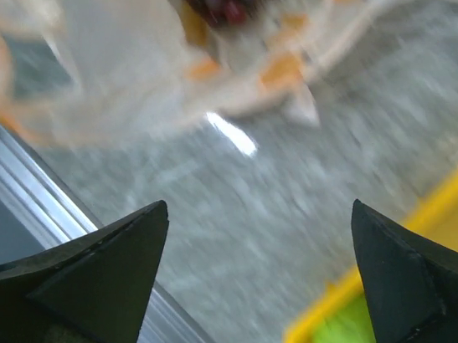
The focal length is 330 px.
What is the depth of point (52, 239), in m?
0.451
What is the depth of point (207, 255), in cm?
38.9
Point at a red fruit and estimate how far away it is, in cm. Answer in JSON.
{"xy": [234, 8], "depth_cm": 29.7}
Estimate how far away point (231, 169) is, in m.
0.364
